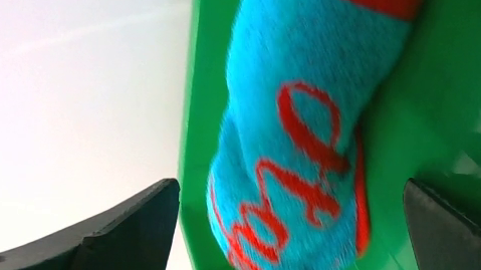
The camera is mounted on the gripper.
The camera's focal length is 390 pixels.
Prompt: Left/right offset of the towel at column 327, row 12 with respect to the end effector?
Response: 0.4 in right

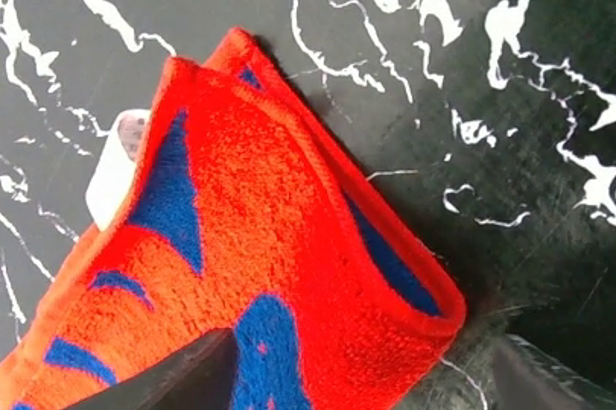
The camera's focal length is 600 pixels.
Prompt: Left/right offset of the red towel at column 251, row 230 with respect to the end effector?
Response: 1.4 in left

